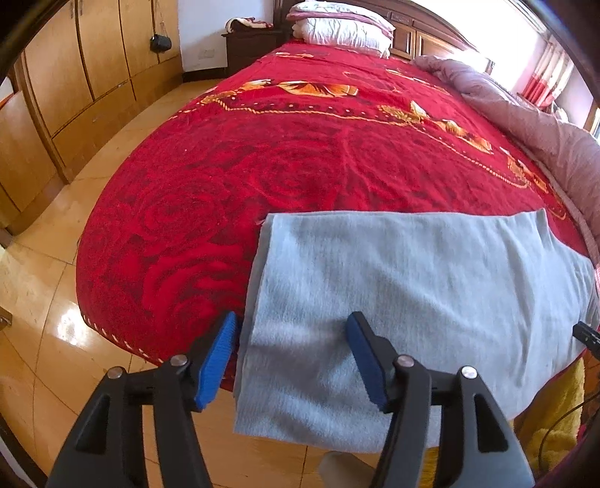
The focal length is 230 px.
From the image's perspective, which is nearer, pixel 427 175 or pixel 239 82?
pixel 427 175

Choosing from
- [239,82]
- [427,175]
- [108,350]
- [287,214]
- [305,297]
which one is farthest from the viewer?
[108,350]

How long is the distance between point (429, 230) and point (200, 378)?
0.533 feet

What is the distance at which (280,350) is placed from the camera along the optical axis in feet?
0.342

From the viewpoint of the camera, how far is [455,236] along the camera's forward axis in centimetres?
14.1

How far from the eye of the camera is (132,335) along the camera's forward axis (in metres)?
0.116

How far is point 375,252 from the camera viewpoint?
0.132 meters

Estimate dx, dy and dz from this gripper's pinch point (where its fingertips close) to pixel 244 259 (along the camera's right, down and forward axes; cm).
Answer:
(-2.6, -3.3, 0.0)

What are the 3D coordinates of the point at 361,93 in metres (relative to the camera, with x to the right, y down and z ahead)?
(0.125, -0.285, 0.314)

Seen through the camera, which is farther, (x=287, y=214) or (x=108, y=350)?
(x=108, y=350)

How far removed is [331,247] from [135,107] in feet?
6.454

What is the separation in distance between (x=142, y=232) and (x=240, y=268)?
0.083 meters

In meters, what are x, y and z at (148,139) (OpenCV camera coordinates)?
(-0.180, -0.148, 0.223)

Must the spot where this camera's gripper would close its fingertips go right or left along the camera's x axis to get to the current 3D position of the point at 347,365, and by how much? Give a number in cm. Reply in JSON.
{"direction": "right", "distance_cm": 2.8}

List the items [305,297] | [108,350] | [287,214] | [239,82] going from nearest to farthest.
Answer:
[305,297] < [287,214] < [239,82] < [108,350]

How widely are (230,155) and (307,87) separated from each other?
0.230m

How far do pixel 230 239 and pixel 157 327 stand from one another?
0.070 meters

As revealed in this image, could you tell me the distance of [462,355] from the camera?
0.339 ft

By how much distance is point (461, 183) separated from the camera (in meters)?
0.191

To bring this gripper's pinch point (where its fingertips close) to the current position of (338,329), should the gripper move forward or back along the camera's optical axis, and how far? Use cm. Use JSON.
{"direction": "back", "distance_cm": 2.0}

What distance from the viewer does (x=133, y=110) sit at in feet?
3.859

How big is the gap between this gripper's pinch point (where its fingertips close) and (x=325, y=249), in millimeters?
44

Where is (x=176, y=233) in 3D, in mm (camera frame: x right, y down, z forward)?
(-76, -15, 140)

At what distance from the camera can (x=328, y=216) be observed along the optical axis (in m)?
0.142

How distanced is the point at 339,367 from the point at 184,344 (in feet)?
0.271

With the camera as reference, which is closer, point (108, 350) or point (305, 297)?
point (305, 297)

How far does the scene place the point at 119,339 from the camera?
120mm
